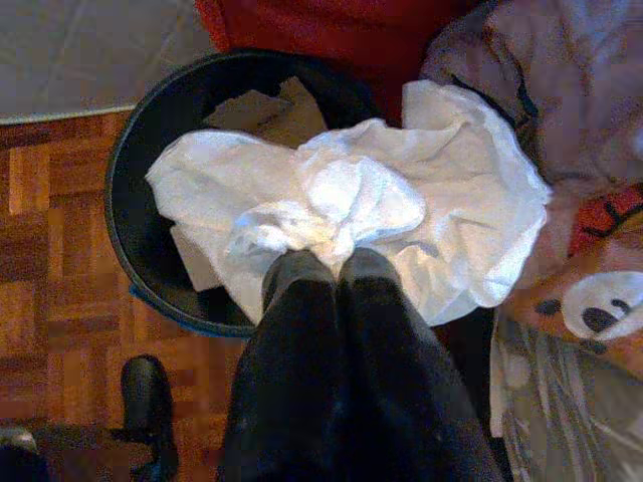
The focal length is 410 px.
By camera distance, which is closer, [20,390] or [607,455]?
[607,455]

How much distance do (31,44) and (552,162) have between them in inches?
26.06

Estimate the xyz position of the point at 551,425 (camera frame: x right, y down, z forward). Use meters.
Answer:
(0.194, 0.159, 0.337)

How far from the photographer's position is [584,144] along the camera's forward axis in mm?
268

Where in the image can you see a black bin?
(140, 200)

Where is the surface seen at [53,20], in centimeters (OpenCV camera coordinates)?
(-34.4, -27.8, 52.2)

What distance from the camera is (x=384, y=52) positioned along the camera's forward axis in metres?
0.414

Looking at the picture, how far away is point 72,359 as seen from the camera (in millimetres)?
646

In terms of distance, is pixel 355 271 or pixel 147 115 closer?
pixel 355 271

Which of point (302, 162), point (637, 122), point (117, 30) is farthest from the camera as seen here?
point (117, 30)

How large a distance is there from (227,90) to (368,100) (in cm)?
16.6

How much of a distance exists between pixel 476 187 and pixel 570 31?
225 mm

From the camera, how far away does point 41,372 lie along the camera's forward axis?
0.648m

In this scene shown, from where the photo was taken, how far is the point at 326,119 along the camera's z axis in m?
0.466

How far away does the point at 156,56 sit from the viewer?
24.22 inches

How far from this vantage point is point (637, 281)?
0.231m

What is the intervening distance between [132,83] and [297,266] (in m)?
0.724

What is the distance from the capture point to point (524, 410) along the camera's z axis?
36.3 centimetres
